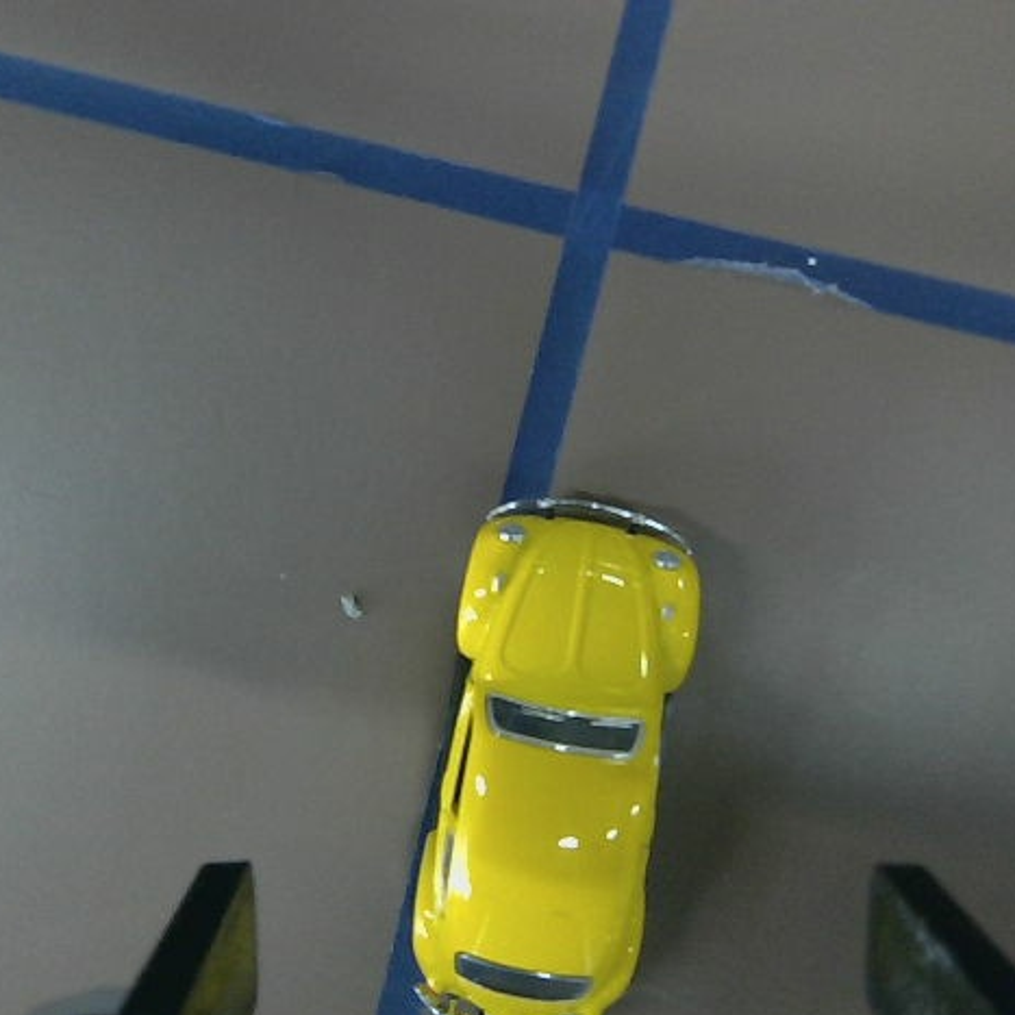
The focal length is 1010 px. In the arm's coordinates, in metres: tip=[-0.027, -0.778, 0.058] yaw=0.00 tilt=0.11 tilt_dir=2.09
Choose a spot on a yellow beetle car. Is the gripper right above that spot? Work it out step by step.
Yellow beetle car: pixel (581, 609)
Going straight down, the gripper lands at: (553, 835)
Gap right in the picture ≈ 0.006 m
Gap up in the picture ≈ 0.041 m
Picture right, in the arm's axes = (cos(yaw), sin(yaw)) = (cos(0.00), sin(0.00)) = (1.000, 0.000)
Picture up, in the arm's axes = (-sin(yaw), cos(yaw)) = (0.000, 1.000)
Move = gap right * picture right + gap up * picture up = 0.006 * (1.000, 0.000) + 0.041 * (0.000, 1.000) = (0.006, 0.041) m
New position = tip + move = (-0.027, -0.778) + (0.006, 0.041) = (-0.021, -0.737) m
Length of the move = sqrt(0.006^2 + 0.041^2) = 0.041 m
Lined up (within 0.02 m)? 0.041 >= 0.02, so no
